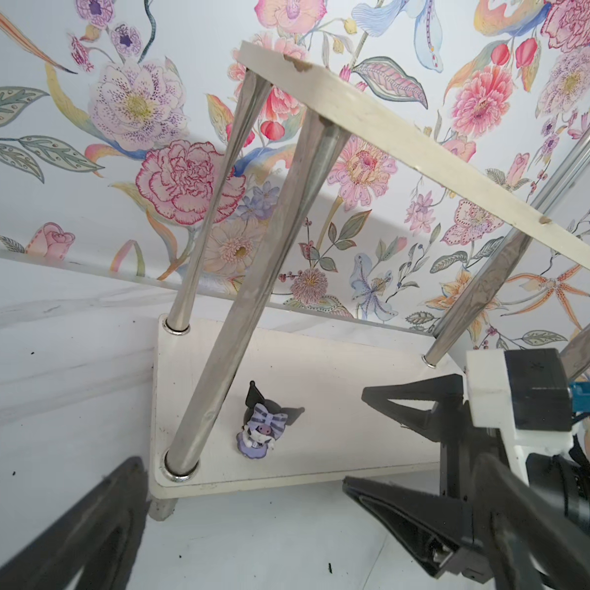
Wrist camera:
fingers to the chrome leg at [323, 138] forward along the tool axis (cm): 10.7
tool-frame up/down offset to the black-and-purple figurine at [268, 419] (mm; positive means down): 138
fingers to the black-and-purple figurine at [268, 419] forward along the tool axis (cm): 14.8
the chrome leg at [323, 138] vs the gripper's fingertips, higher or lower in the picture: higher
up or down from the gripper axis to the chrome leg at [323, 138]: up
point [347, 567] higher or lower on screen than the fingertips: lower
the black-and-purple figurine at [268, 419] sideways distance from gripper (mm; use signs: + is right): -34
